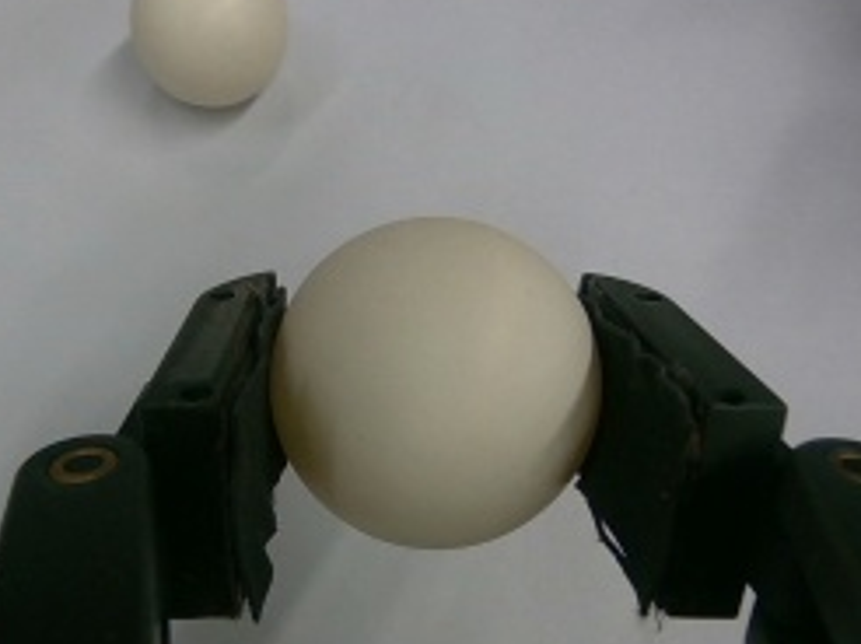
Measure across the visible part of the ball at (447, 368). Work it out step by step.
Physical size ≈ 3.3 cm
Edge pixels: (319, 497), (549, 267)
Size in pixels = √((549 - 319)² + (497 - 267)²) = 325 px
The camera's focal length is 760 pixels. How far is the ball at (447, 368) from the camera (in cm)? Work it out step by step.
Depth = focal length · physical size / size in pixels = 760 · 3.3 / 325 = 7.7 cm
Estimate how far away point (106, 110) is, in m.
0.21
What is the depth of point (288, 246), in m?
0.20
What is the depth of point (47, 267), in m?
0.19
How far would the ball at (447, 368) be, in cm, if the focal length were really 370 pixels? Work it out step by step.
Depth = focal length · physical size / size in pixels = 370 · 3.3 / 325 = 3.8 cm
